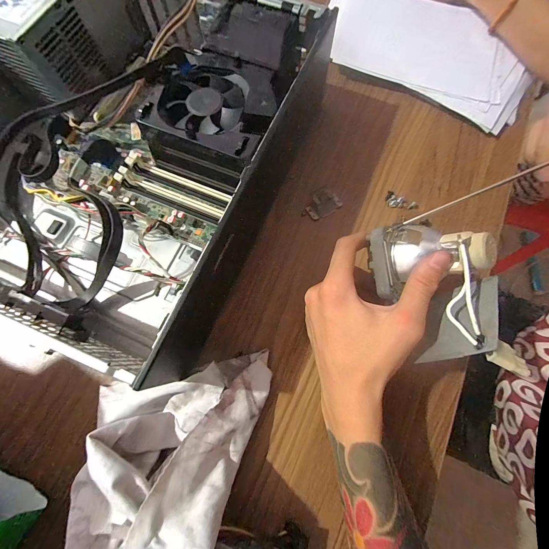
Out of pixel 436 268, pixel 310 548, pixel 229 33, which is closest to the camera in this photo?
pixel 436 268

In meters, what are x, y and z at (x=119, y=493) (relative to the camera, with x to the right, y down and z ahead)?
(-0.099, 0.140, 0.176)

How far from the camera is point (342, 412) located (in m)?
0.20

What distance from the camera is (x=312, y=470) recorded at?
0.806 ft

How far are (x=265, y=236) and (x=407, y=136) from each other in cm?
22.3

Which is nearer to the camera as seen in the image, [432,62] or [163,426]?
[163,426]

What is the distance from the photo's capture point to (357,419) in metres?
0.19

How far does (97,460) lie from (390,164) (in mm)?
395

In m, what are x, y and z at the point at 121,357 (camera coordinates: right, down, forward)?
(-0.099, 0.054, 0.179)

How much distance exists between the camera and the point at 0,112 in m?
0.30

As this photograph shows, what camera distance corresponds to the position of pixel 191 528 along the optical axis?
0.571 feet

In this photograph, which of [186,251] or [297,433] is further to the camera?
[186,251]

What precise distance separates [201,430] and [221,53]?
34.9 cm

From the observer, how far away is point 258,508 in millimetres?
228

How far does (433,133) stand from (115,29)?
0.40m

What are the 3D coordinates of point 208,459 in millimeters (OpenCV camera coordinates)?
(-50, 140, 208)

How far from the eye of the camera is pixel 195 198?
0.30 metres

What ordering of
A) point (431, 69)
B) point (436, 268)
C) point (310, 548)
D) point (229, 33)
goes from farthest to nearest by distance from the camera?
point (431, 69)
point (229, 33)
point (310, 548)
point (436, 268)

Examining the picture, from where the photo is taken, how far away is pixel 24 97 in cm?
30.7

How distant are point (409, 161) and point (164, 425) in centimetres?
38.4

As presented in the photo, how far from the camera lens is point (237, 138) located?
0.25 metres

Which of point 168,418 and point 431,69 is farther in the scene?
point 431,69

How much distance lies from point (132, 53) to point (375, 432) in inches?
19.46
